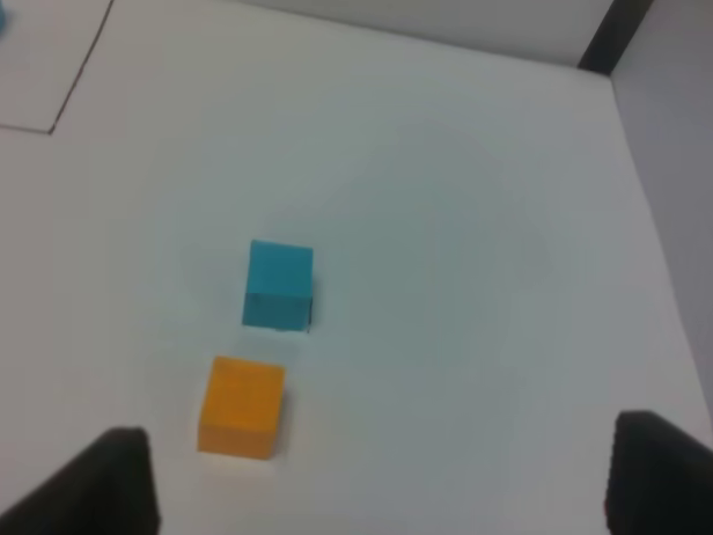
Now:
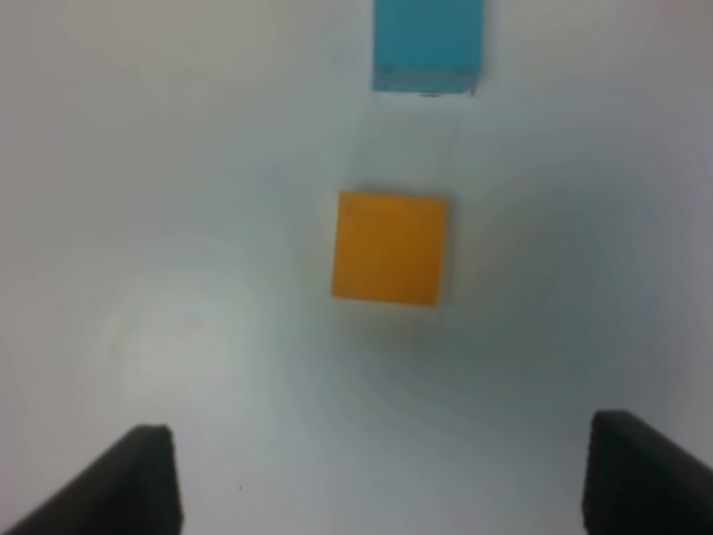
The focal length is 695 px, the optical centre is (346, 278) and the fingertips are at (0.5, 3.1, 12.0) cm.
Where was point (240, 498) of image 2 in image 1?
out of view
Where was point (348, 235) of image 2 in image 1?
[217, 381]
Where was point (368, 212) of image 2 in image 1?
[232, 369]
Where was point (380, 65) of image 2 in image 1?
[249, 292]
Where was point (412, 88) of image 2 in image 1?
[269, 323]
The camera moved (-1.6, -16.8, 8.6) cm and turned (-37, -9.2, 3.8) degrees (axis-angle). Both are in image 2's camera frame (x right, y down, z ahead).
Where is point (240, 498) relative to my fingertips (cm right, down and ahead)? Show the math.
Match in image 1: out of view, so can't triangulate
Depth by eye: about 29.5 cm
Right of the camera = (x - centre x) * depth / focal length = (240 - 346) * 29.5 / 695 = -4.5 cm
Down from the camera = (y - centre y) * depth / focal length = (498 - 278) * 29.5 / 695 = 9.3 cm
Offset = (right, down, depth) - fingertips = (-4.5, 9.3, 29.5) - (0.5, 3.1, 12.0) = (-5.0, 6.2, 17.5) cm
Between the fingers? no
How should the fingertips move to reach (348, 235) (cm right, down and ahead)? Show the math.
Match in image 1: (217, 381)
Lens distortion: small
Corrected for the turn = (217, 381) rotated by (37, 9.2, -3.8) degrees = (317, -93)
Shift in y = -93 - 235 = -328 px
Pixels from centre = -93 - 278 = -371 px
Depth = (focal length * move down - pixels from centre * move ahead) / shift = (695 * (-16.8) - (-371) * 8.6) / (-328) = (-11676 - (-3190.6)) / (-328) = -8485.4 / (-328) = 25.9 cm
Right of the camera = (x - centre x) * depth / focal length = (348 - 346) * 25.9 / 695 = 0.1 cm
Down from the camera = (y - centre y) * depth / focal length = (235 - 278) * 25.9 / 695 = -1.6 cm
Offset = (right, down, depth) - fingertips = (0.1, -1.6, 25.9) - (0.5, 3.1, 12.0) = (-0.4, -4.7, 13.9) cm
Between the fingers? no
